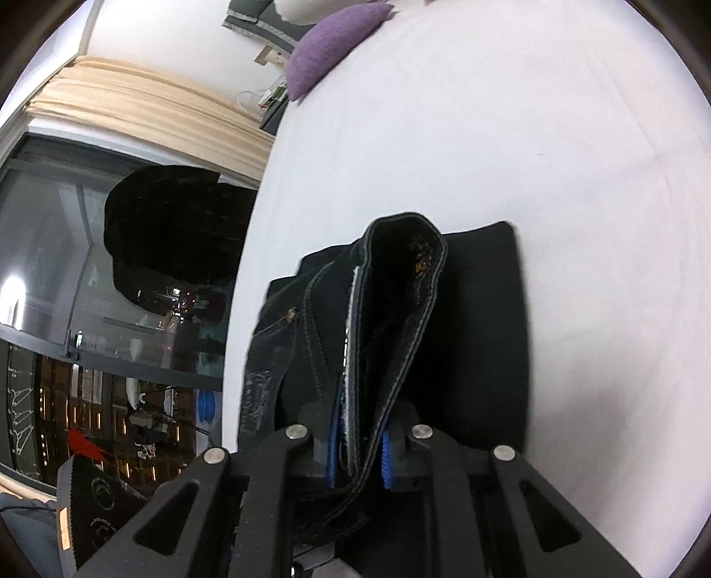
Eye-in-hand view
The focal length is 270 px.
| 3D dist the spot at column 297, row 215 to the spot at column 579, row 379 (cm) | 41.6 |
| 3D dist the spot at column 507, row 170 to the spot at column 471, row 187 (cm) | 3.5 |
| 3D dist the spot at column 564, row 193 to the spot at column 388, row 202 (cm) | 16.9 |
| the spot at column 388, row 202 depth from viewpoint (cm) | 26.0 |
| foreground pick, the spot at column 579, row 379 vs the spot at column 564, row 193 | spot at column 579, row 379 |
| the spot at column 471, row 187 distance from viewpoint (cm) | 19.2 |
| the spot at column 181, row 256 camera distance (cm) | 105.0 |
